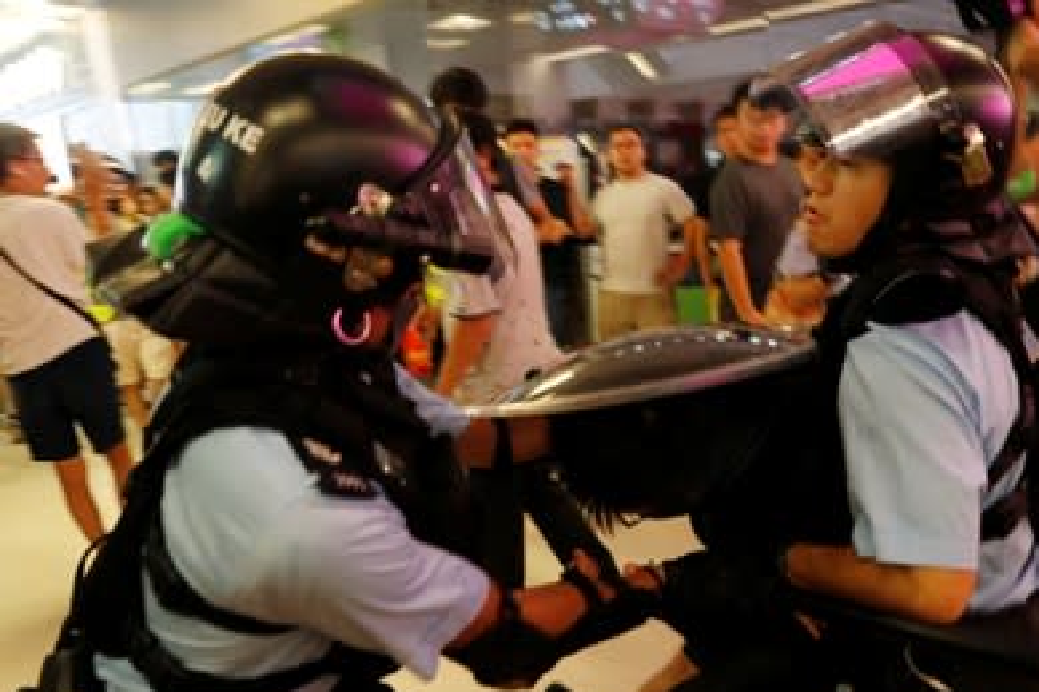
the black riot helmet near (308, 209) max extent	1.3 feet
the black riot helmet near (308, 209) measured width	0.9 feet
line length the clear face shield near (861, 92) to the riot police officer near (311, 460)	2.3 feet
